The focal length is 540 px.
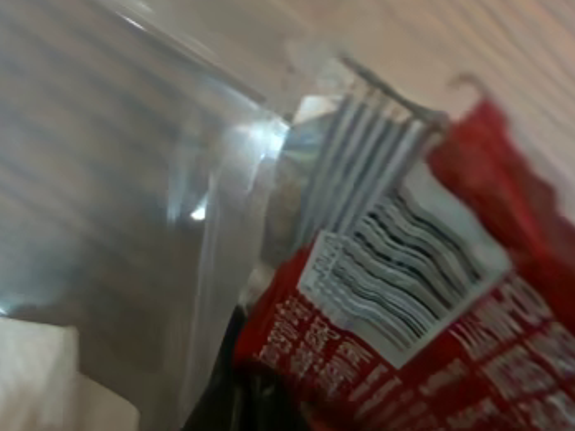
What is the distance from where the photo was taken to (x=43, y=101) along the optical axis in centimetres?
10.0

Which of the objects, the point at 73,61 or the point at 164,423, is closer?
the point at 73,61

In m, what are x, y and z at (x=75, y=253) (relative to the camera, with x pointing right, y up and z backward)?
(-0.044, -0.008, -0.107)

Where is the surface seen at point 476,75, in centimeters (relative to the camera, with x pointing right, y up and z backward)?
(4.2, 3.1, -12.2)

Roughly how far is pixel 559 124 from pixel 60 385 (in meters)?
0.126

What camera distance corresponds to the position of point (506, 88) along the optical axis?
0.124 m

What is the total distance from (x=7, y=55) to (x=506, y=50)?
10.5 centimetres

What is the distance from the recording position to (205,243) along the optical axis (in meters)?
0.113

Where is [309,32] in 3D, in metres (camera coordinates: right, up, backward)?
(0.004, 0.037, -0.109)

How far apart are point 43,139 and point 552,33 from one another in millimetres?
113

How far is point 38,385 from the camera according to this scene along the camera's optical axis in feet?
0.353

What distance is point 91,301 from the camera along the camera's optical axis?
0.362ft

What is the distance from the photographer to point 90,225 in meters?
0.107

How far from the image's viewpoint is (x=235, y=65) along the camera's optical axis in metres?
0.107

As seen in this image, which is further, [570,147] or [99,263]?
[570,147]

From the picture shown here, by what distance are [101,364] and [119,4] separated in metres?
0.074

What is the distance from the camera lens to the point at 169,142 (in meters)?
0.107

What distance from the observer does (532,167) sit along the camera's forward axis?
0.426ft

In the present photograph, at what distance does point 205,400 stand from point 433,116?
0.260 feet

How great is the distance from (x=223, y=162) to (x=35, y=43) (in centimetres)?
4.3
